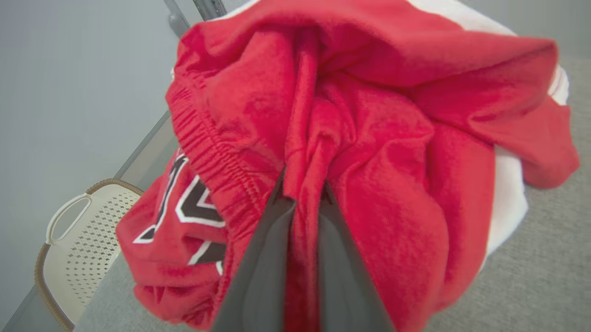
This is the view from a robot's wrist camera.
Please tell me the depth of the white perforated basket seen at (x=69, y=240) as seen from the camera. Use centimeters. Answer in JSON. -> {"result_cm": 46.5}
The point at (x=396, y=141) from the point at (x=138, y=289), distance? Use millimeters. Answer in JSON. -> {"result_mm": 165}
